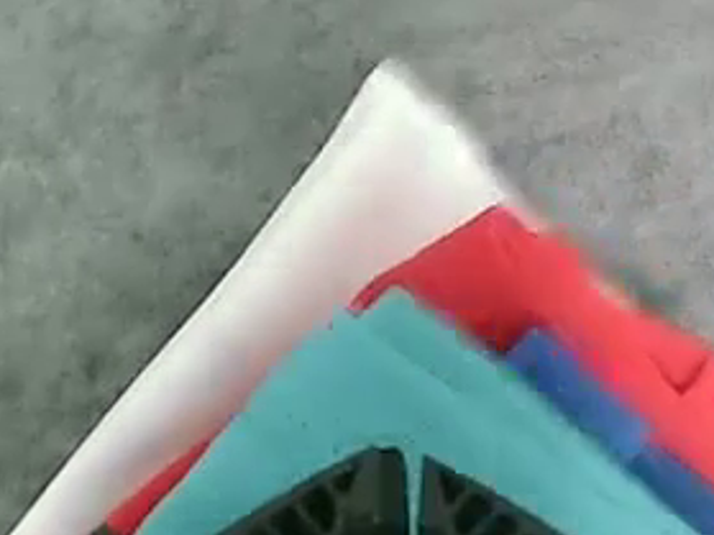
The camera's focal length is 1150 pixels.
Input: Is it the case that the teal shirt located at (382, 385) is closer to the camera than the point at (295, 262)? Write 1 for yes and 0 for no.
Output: 1
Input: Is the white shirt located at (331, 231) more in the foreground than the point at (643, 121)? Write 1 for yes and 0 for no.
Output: 1
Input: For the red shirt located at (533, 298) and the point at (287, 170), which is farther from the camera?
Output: point at (287, 170)
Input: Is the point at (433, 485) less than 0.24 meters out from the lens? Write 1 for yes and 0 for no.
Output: 1
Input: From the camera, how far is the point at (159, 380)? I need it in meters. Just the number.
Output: 0.196
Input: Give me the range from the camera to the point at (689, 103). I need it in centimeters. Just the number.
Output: 25.4
